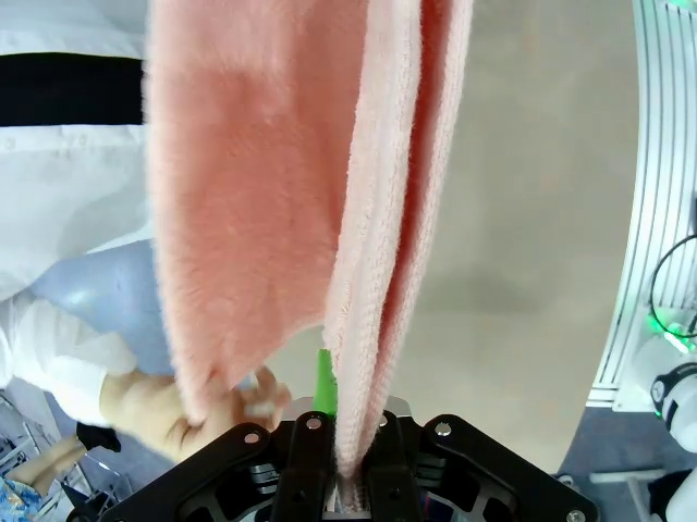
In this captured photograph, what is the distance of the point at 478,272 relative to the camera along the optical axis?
54.2 cm

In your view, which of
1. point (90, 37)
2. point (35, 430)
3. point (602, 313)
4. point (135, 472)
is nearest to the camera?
point (90, 37)

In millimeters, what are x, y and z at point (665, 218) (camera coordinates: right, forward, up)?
(587, 556, 91)

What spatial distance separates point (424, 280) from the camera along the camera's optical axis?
565 millimetres

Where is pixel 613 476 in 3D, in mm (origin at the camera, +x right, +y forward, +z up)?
(1414, 1544, -1114)

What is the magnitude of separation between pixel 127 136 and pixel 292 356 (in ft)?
1.434

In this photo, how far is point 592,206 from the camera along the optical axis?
470 mm

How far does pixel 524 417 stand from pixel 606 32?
0.611 m

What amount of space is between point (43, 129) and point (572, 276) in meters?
0.676

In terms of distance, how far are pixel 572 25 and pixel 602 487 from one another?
2206 millimetres

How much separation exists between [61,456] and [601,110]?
306.0 cm

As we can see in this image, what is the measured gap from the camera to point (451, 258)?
546 millimetres

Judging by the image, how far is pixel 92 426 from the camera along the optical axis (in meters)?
2.250

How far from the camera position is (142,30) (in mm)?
370

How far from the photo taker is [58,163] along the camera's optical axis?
1.063ft

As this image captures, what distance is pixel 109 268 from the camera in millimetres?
1913

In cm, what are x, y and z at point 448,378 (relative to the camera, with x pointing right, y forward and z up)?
(16.1, 60.0, -17.8)

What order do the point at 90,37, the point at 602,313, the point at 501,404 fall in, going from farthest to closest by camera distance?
1. the point at 501,404
2. the point at 602,313
3. the point at 90,37

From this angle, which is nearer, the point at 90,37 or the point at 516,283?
the point at 90,37

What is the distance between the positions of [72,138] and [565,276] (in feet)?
2.116

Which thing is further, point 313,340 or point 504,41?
point 313,340

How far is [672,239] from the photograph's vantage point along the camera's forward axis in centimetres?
56.1
